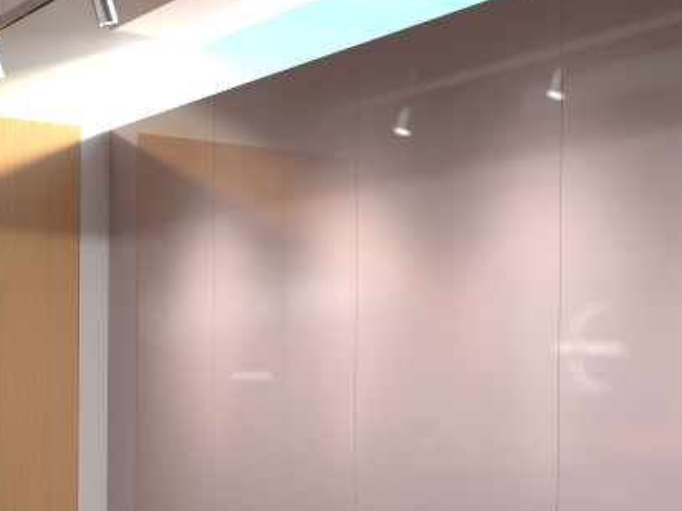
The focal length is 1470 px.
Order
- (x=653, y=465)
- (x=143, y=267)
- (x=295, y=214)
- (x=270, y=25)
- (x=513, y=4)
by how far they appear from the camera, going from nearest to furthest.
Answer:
(x=653, y=465), (x=513, y=4), (x=295, y=214), (x=270, y=25), (x=143, y=267)

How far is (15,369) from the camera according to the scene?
945 cm

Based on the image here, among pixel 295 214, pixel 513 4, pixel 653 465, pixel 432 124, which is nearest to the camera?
pixel 653 465

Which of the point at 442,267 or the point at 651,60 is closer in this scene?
the point at 651,60

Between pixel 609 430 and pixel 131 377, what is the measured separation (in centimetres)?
459

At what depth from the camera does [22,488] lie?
30.9 feet

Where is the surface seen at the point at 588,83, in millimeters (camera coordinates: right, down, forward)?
(959, -667, 5706)

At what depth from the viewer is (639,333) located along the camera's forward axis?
536 cm

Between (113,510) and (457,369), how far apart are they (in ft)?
13.0

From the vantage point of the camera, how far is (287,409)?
7656mm

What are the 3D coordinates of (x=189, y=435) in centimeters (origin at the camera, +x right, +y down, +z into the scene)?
(-88, 106, 866)

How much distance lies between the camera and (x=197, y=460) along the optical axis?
8.54m

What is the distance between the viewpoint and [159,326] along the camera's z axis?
9.08m

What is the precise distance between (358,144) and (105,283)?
317cm

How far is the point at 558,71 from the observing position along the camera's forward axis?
19.3 feet

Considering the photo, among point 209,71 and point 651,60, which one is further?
point 209,71

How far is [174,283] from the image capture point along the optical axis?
29.3ft

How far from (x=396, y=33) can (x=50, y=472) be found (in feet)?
13.5

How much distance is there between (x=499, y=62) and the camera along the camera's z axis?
6.22 m

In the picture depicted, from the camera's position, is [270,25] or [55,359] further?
[55,359]

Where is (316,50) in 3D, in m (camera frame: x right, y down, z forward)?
(-0.12, -1.11, 8.25)

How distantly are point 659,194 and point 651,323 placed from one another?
472 mm

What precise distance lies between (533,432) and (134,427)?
4.06 metres
